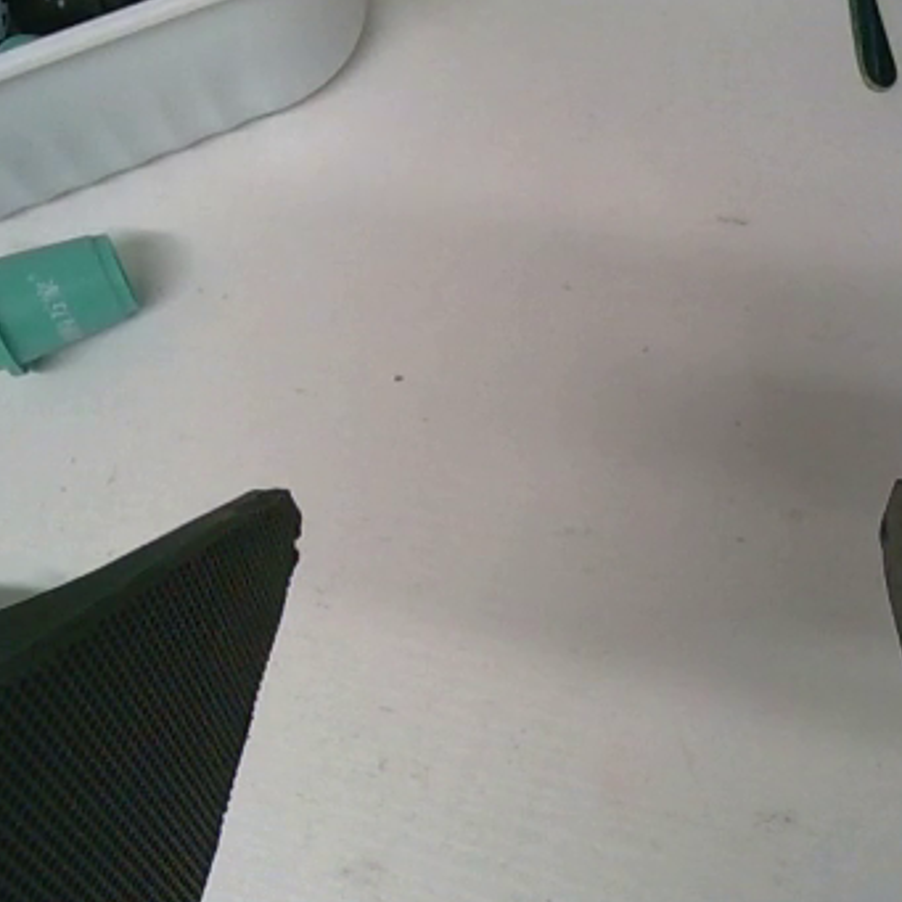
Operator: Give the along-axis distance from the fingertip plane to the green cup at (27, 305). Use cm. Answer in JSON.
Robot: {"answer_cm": 11.8}
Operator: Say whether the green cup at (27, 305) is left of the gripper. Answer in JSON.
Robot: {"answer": true}
